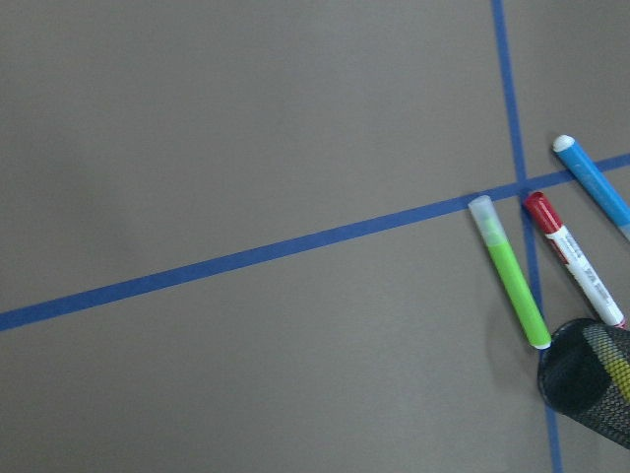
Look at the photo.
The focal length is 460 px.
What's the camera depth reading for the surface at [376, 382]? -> About 328 millimeters
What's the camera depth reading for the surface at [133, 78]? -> About 265 millimeters
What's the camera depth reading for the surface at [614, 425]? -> About 328 millimeters
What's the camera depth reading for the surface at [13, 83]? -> About 247 millimeters
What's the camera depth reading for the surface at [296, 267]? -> About 303 millimeters
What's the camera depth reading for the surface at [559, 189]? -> About 366 millimeters
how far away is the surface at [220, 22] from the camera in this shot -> About 277 millimeters
